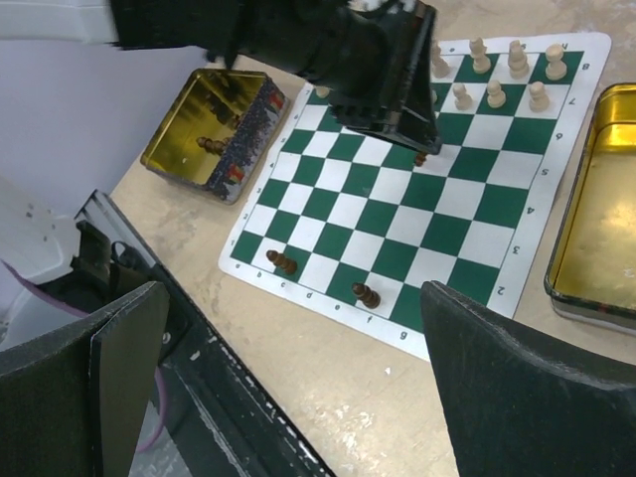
- Is 200 millimeters more than the distance from the fingertips to the board at (387, 224)? True or false?
- false
- What lateral correction lines the TCP up with the shiny gold tin at (627, 280)?
- right: 239 millimeters
